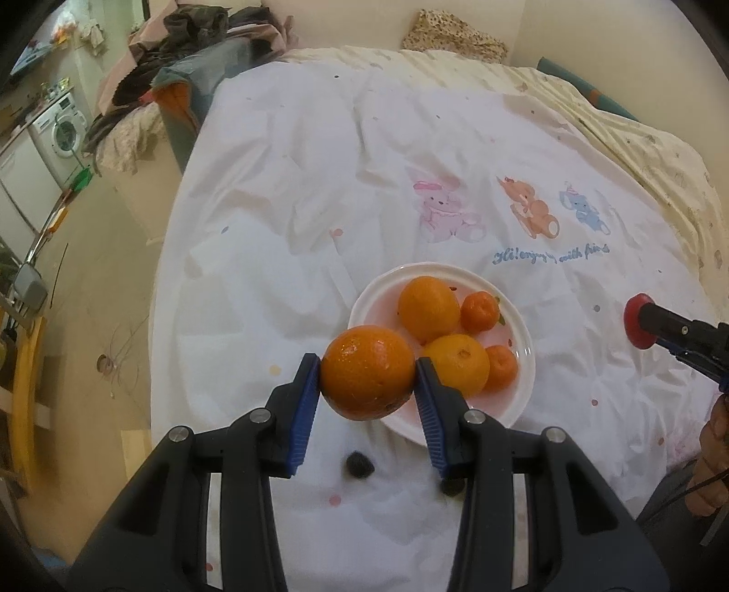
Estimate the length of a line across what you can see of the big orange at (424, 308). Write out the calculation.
Real size ≈ 5.6 cm
Edges: (400, 321), (454, 294)
Apparent size = √((454 - 400)² + (321 - 294)²) = 60 px
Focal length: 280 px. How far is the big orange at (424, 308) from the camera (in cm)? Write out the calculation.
Distance = focal length × real size / apparent size = 280 × 5.6 / 60 = 26.1 cm
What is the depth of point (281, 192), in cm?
34.2
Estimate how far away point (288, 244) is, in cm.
31.3
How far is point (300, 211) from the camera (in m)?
0.336
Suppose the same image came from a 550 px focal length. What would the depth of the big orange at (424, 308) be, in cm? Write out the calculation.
Distance = focal length × real size / apparent size = 550 × 5.6 / 60 = 51.3 cm
